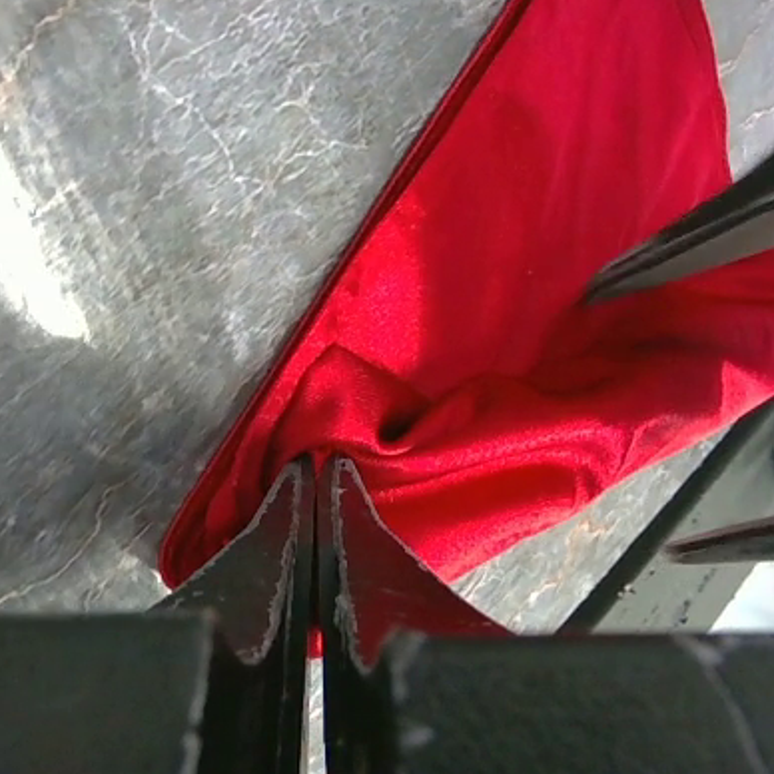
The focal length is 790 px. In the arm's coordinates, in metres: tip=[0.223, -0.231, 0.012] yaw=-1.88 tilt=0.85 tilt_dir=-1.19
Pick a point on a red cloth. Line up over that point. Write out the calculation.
Red cloth: pixel (485, 397)
Where the gripper would land: (290, 462)
Offset right in the image ≈ 0.048 m
Offset up in the image ≈ 0.004 m
Image right, in the arm's axes = (cos(yaw), sin(yaw)) = (cos(-1.88), sin(-1.88)) = (-0.304, -0.953)
Image up, in the arm's axes = (-sin(yaw), cos(yaw)) = (0.953, -0.304)
Move = offset right × image right + offset up × image up = 0.048 × (-0.304, -0.953) + 0.004 × (0.953, -0.304) = (-0.011, -0.047) m
Goal = tip + move = (0.223, -0.231) + (-0.011, -0.047) = (0.212, -0.278) m
Distance to move = √((-0.011)² + (-0.047)²) = 0.048 m
Lined up before moving (within 0.02 m)? 0.048 ≥ 0.02, so no
